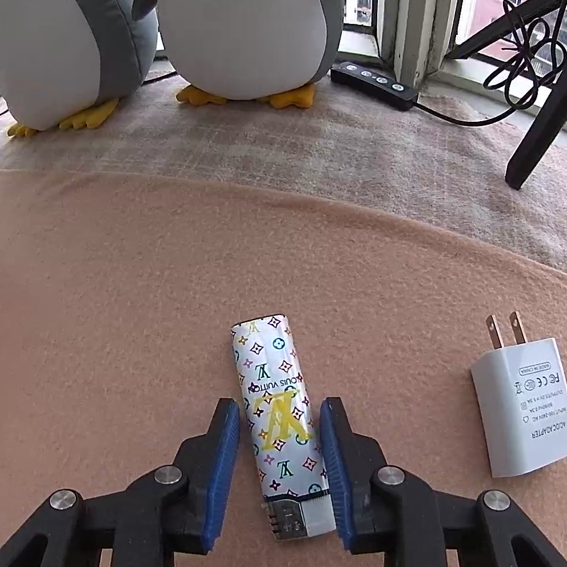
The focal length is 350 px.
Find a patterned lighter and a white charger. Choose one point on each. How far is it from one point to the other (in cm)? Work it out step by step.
Patterned lighter: pixel (278, 409), depth ~ 11.7 cm
White charger: pixel (522, 391), depth ~ 10.1 cm
Gap in the image plane ~ 8.6 cm
Depth gap = 11.7 - 10.1 = 1.6 cm
Distance = sqrt(gap in the image plane**2 + depth gap**2) = sqrt(8.6**2 + 1.6**2) = 8.7 cm
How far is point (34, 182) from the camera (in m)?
0.210
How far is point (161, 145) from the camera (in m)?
0.208
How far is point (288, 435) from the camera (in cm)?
11.3
